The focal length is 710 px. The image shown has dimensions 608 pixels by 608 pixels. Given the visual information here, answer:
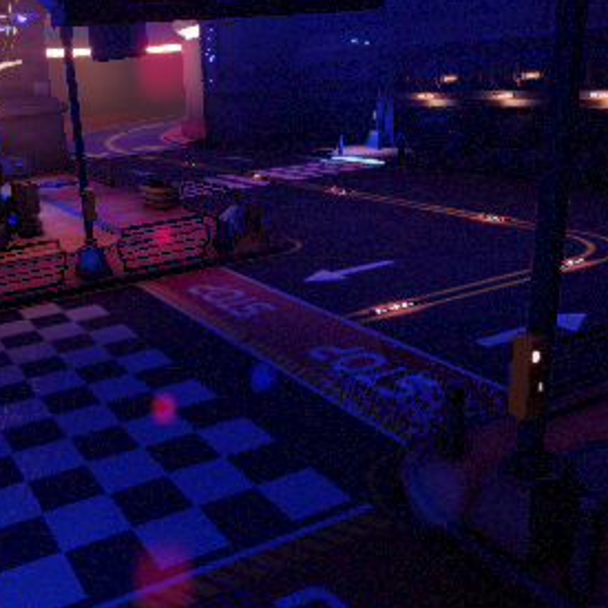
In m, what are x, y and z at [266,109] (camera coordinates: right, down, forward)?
(-2.95, -13.37, 49.15)

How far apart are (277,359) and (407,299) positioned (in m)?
4.55

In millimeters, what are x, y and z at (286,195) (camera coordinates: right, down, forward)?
(-1002, -4653, 30865)

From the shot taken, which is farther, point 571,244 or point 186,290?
point 571,244

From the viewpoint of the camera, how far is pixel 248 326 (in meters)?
15.7

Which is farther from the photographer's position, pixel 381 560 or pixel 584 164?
pixel 584 164

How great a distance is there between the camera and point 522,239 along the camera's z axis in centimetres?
2228

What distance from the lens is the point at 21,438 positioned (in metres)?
10.8

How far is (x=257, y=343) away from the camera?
14670 millimetres

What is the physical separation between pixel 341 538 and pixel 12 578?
12.9ft

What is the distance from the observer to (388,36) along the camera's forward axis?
41.7 m

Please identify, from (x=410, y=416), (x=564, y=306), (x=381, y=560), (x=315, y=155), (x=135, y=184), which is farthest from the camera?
(x=315, y=155)

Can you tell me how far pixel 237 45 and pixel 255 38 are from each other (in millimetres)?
1323

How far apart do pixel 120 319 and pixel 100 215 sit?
12448 mm

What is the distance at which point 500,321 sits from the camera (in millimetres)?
15782

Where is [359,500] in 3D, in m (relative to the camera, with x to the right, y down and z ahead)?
(0.63, 2.55, 9.47)

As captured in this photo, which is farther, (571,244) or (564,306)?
(571,244)

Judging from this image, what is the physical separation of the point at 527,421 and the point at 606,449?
2725mm

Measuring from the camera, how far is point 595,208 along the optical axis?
26.0 m

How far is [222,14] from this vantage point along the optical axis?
4789 mm

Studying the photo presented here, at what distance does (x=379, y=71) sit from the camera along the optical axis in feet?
138

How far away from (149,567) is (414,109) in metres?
37.6

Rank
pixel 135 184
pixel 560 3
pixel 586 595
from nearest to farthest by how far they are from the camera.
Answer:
1. pixel 560 3
2. pixel 586 595
3. pixel 135 184
